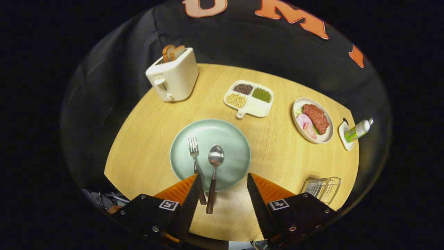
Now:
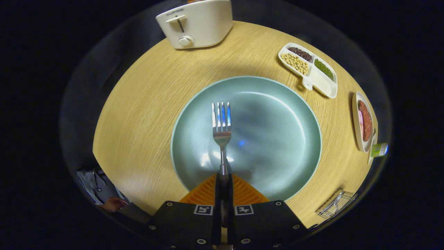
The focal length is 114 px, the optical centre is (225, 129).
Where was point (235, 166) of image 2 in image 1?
[205, 166]
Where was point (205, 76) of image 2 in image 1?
[184, 121]
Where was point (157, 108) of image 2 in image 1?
[159, 141]
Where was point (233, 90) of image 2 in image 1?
[198, 128]
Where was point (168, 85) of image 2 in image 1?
[164, 127]
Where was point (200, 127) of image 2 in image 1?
[184, 148]
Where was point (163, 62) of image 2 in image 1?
[157, 111]
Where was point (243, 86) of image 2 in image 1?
[202, 125]
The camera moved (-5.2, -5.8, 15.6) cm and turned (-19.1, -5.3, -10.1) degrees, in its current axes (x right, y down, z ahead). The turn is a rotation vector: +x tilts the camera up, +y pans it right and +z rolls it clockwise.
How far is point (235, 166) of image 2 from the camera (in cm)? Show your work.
In image 1: (205, 166)
Lens distortion: too large to triangulate
Depth ≈ 16.0 cm
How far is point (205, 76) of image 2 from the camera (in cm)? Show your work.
In image 1: (184, 121)
Lens distortion: too large to triangulate
Depth ≈ 19.5 cm
